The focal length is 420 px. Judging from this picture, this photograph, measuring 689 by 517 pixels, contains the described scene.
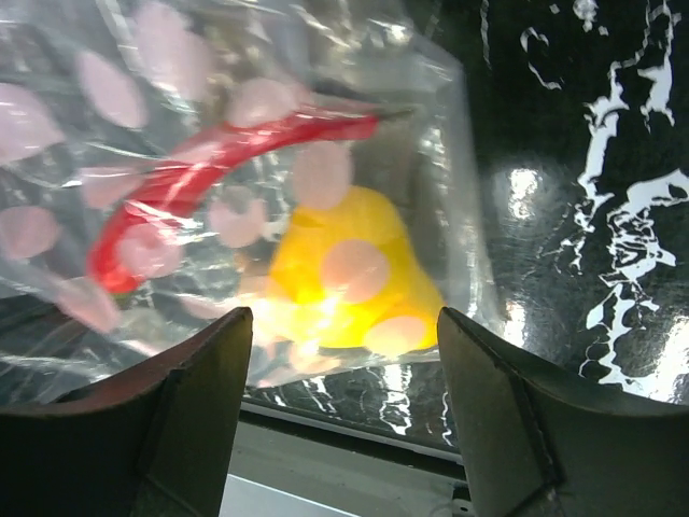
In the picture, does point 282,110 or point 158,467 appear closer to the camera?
point 158,467

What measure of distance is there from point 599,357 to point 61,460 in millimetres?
235

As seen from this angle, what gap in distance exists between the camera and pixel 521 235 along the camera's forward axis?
7.58 inches

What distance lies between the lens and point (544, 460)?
71mm

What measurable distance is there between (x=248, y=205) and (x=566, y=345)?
0.177 m

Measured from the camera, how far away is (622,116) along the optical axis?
151 mm

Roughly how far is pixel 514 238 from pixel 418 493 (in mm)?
272

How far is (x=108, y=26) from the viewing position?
20.3 centimetres

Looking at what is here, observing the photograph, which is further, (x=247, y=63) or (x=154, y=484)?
(x=247, y=63)

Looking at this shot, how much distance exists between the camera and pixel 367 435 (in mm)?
342

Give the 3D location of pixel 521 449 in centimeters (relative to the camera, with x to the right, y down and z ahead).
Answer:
(3.3, 3.6, 8.0)

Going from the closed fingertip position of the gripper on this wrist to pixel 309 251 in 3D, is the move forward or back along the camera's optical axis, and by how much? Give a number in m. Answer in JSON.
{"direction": "forward", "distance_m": 0.032}

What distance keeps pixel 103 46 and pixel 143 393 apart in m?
0.208

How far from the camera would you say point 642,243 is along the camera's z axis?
0.575 feet

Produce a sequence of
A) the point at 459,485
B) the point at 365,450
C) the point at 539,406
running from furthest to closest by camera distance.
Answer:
1. the point at 365,450
2. the point at 459,485
3. the point at 539,406

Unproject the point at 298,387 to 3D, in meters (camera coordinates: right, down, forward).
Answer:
(-0.040, 0.099, 0.335)

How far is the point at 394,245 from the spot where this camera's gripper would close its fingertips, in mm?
45

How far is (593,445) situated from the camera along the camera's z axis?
56mm

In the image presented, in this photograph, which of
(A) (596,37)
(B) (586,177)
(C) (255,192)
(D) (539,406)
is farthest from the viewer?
(C) (255,192)

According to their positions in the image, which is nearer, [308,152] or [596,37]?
[596,37]

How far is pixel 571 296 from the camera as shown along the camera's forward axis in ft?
0.662

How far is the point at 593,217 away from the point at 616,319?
0.191 feet

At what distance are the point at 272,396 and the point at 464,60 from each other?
0.297 metres

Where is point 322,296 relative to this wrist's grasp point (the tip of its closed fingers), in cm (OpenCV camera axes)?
(-1.0, -0.5, 3.5)

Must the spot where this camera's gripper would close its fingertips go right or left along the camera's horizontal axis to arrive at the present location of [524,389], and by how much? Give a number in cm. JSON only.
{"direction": "right", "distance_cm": 3.6}

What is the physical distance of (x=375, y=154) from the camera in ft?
0.632

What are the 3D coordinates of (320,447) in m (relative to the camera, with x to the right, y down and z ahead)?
(-0.026, 0.166, 0.377)
